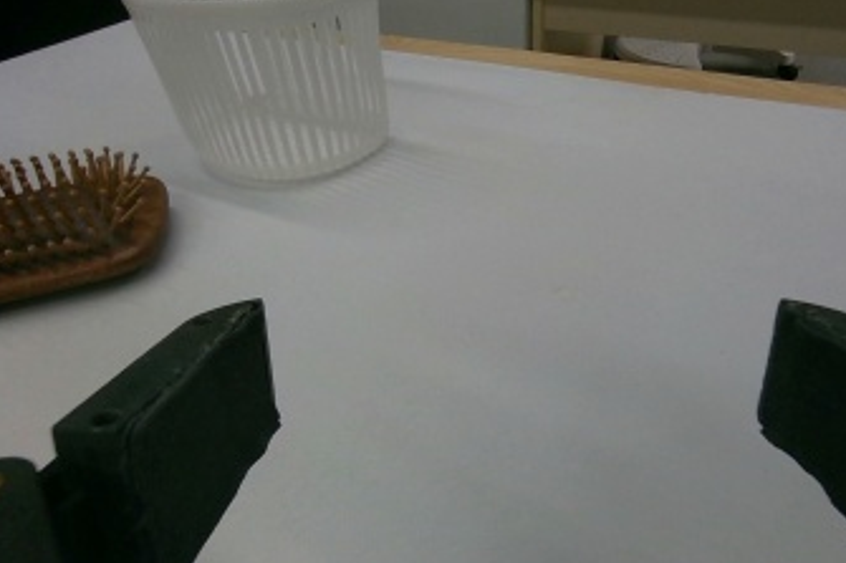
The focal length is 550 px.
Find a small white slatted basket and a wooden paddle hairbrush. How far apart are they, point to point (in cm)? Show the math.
Small white slatted basket: pixel (263, 51), depth ≈ 25.3 cm
Wooden paddle hairbrush: pixel (41, 236), depth ≈ 23.7 cm
Difference across the image ≈ 12.6 cm
Depth difference = 25.3 − 23.7 = 1.6 cm
Straight-line distance = √(difference across the image² + depth difference²) = √(12.6² + 1.6²) = 12.7 cm
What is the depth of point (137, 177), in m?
0.266
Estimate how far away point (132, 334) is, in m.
0.217
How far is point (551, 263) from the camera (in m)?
0.232
